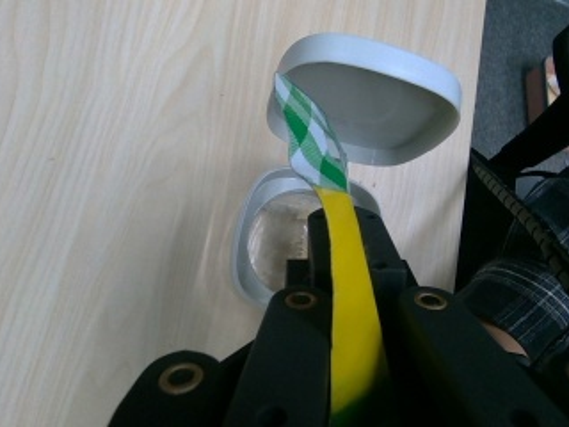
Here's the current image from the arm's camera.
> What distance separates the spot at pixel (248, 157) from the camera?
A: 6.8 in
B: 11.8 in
B
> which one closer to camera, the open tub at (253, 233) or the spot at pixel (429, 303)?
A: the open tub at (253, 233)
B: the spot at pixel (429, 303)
B
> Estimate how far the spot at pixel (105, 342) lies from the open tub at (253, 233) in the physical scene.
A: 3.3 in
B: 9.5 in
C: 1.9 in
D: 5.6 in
D
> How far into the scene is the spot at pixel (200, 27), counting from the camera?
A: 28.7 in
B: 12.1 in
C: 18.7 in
B
